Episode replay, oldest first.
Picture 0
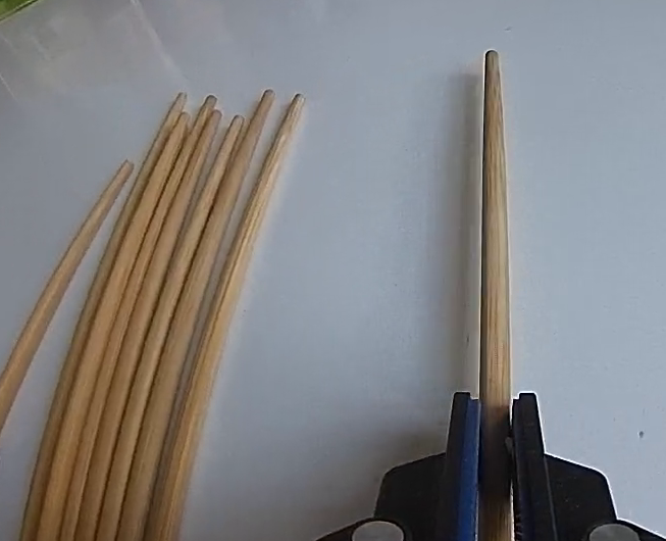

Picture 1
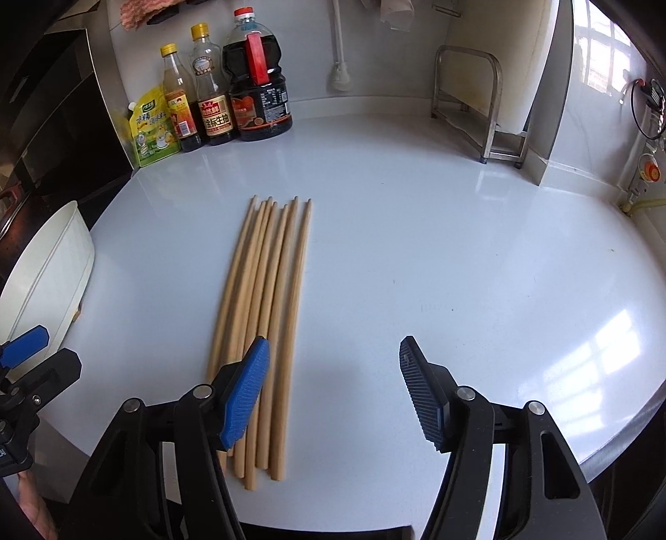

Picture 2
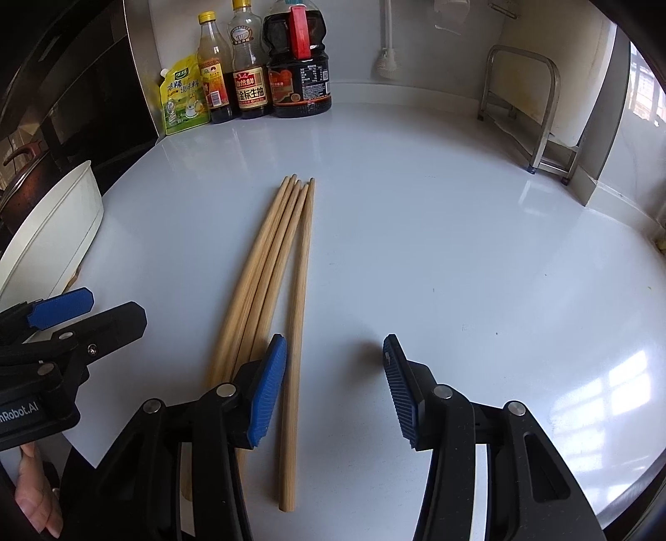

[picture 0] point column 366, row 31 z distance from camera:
25.2 centimetres
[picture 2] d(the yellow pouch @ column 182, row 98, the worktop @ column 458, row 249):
58.8 centimetres
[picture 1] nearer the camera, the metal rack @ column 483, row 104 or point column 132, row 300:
Point column 132, row 300
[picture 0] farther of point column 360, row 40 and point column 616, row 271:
Point column 360, row 40
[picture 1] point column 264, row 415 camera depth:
13.1 centimetres
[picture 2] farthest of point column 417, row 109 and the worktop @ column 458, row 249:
Point column 417, row 109
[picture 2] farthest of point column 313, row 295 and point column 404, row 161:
Point column 404, row 161
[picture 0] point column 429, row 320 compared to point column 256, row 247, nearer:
Point column 429, row 320
